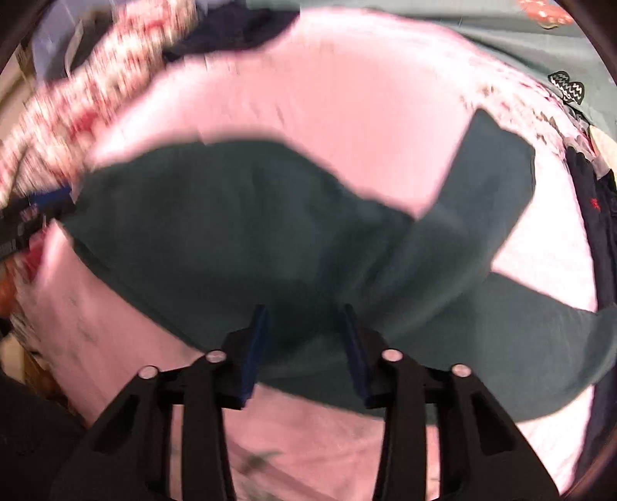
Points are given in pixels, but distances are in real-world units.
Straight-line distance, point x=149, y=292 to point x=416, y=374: 7.4 inches.
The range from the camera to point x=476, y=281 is 5.5 inches.
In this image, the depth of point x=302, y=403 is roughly 4.9 inches.
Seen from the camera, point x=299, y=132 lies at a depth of 8.5 inches.
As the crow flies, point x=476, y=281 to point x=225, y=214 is 7.7 inches.
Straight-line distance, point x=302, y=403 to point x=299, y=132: 9.1 inches.
